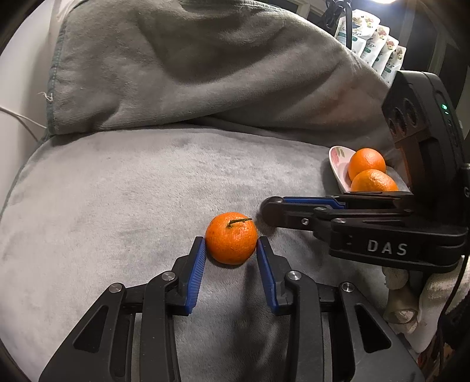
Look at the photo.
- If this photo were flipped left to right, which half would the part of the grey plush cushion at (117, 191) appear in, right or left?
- Right
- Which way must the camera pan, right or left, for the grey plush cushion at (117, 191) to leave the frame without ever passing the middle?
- Right
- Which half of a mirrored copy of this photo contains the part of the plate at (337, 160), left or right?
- Left
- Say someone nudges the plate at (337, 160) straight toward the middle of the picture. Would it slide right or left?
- Left
